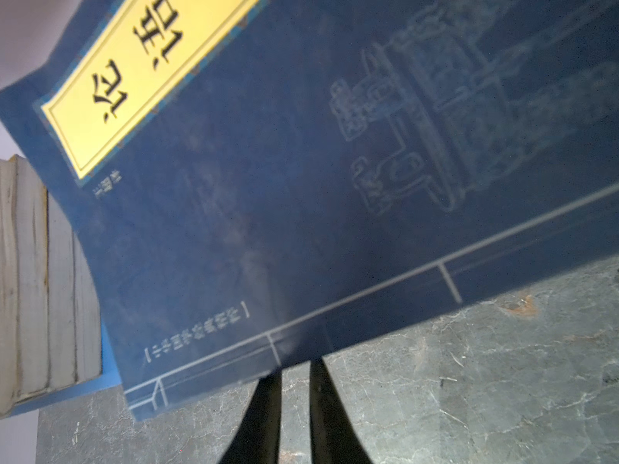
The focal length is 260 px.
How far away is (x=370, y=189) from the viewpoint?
0.235 ft

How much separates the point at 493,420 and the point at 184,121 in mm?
259

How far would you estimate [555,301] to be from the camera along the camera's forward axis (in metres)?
0.19

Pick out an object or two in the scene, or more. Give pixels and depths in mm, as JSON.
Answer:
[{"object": "leaning navy book", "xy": [320, 181], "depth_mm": 76}]

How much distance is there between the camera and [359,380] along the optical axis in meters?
0.24

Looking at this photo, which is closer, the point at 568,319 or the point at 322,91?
the point at 322,91

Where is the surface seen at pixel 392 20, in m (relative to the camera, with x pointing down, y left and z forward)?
(-0.050, -0.021, 0.066)

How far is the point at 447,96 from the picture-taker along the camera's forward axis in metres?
0.06

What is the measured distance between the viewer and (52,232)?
16.4cm

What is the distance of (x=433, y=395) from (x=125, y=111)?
0.26 m

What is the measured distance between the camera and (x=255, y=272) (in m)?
0.08

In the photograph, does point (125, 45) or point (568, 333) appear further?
point (568, 333)

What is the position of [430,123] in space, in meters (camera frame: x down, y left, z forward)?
(-0.025, -0.030, 0.066)

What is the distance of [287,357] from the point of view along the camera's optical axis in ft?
0.27

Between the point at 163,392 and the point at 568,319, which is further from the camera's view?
the point at 568,319

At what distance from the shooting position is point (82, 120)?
99mm

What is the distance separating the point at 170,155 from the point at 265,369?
0.253 feet

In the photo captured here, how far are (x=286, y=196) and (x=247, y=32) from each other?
0.05 metres
